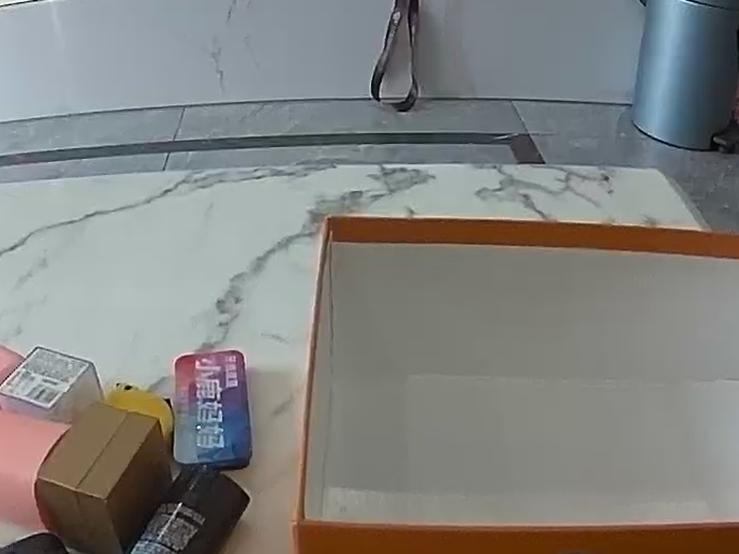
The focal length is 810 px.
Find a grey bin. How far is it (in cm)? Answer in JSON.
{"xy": [688, 57], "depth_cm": 151.1}
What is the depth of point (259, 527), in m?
0.426
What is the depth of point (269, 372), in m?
0.521
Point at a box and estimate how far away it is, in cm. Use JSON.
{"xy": [103, 479], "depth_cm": 37.8}
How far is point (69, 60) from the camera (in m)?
1.791
